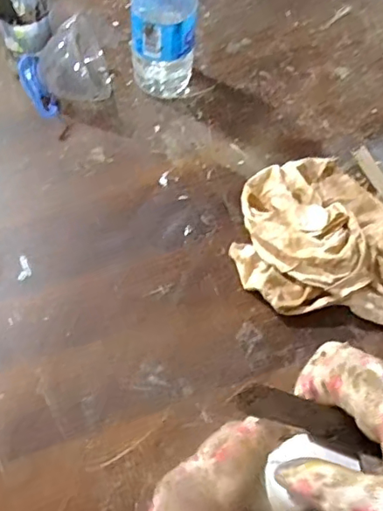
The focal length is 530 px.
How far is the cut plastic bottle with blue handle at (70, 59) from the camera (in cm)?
57.9
